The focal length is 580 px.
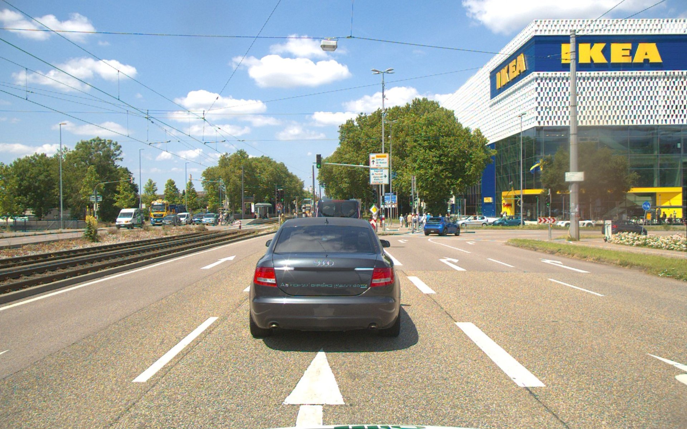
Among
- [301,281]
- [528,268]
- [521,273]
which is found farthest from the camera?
[528,268]

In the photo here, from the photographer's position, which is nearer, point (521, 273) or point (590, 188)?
point (521, 273)

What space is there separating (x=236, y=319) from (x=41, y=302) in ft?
12.5

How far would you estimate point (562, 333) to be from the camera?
24.4 feet

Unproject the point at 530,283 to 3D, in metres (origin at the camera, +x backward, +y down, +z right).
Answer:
(-12.85, 1.54, 4.02)

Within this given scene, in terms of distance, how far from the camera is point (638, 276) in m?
14.6

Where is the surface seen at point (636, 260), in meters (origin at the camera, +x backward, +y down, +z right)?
(-17.34, 1.41, 8.61)

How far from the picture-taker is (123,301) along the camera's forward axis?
9749 mm

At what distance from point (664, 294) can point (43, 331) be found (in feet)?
35.4

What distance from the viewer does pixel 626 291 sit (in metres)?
11.6

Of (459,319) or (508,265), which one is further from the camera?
(508,265)

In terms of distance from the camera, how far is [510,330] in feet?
24.8

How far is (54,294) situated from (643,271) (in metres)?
14.6

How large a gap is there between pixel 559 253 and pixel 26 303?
19132 millimetres

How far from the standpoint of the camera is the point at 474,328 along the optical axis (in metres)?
7.76

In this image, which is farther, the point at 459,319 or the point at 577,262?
the point at 577,262

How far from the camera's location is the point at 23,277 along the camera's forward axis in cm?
1524

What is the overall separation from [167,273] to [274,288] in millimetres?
9149

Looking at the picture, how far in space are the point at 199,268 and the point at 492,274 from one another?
25.6 ft

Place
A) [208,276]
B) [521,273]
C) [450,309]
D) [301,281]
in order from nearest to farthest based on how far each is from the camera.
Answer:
[301,281]
[450,309]
[208,276]
[521,273]

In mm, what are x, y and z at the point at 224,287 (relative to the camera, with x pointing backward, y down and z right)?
(-11770, 1481, -2544)

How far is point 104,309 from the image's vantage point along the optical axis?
9193 mm

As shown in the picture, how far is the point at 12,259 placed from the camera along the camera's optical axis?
70.4ft
